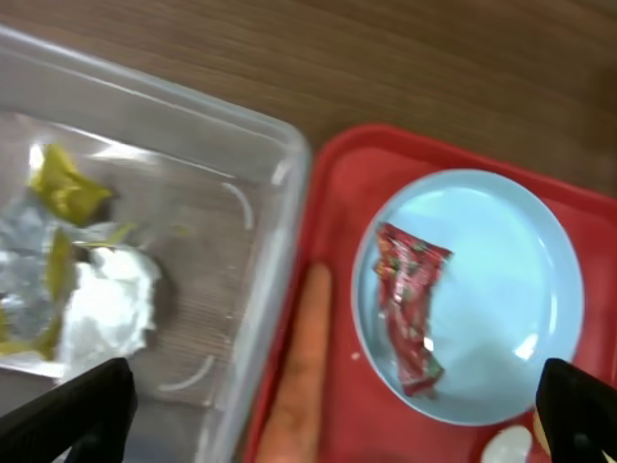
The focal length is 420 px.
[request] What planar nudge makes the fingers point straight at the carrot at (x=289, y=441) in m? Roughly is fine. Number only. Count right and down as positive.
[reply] (-0.03, 0.15)
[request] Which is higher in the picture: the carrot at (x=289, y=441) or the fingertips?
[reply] The fingertips.
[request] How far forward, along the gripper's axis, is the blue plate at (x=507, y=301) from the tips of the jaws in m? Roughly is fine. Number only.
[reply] 0.20
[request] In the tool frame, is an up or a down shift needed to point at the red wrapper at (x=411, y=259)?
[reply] down
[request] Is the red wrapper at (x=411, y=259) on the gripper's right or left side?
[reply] right
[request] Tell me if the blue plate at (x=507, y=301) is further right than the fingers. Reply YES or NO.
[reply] YES.
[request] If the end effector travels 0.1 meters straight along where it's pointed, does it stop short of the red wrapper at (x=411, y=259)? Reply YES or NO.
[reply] YES.
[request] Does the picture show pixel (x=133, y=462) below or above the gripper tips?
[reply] Below.
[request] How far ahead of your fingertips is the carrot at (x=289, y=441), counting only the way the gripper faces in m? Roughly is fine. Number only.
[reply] 0.10
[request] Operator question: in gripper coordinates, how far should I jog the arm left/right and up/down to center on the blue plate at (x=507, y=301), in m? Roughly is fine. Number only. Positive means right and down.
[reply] (0.13, 0.12)
